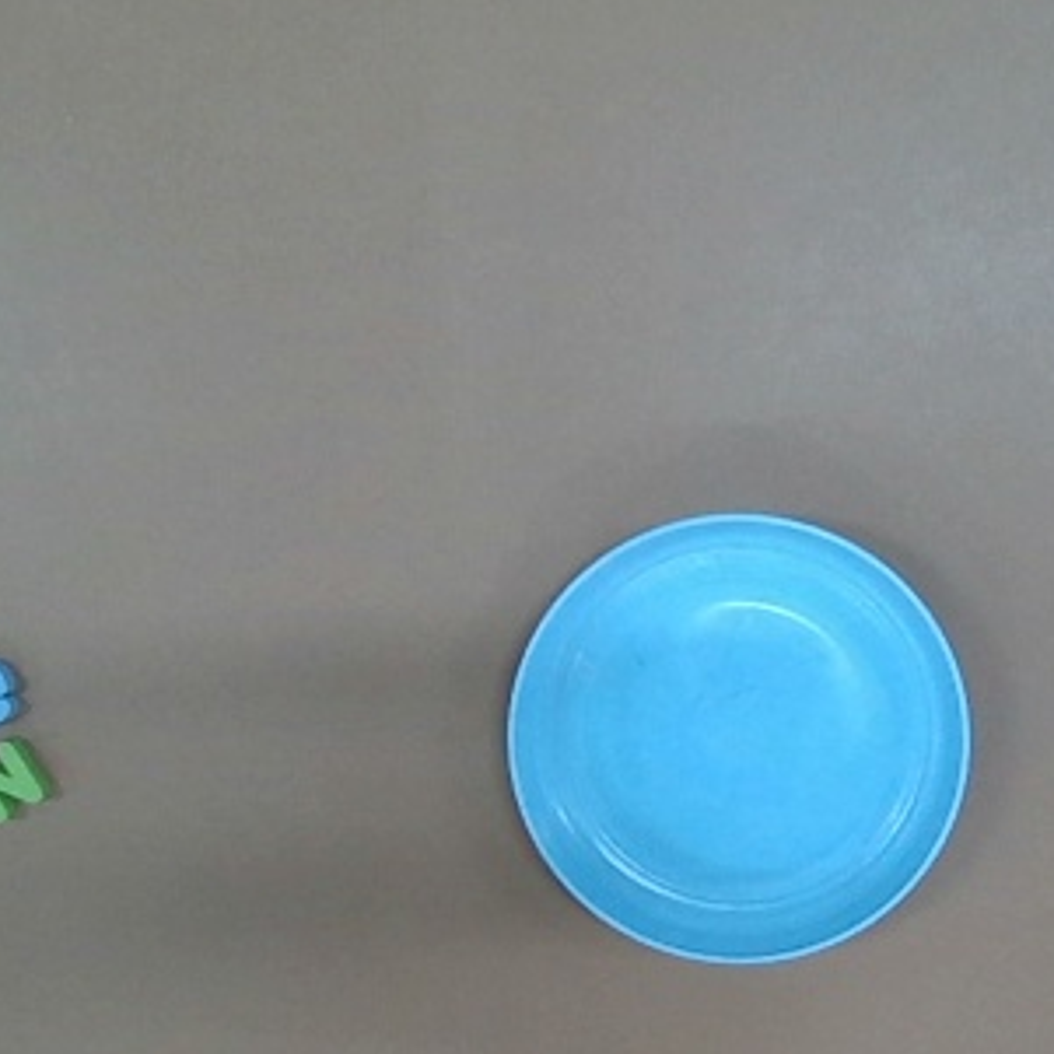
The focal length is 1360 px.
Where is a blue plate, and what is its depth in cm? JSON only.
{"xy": [744, 723], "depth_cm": 60.2}
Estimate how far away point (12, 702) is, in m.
0.611
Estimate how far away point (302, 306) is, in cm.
57.4
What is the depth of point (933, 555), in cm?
58.8
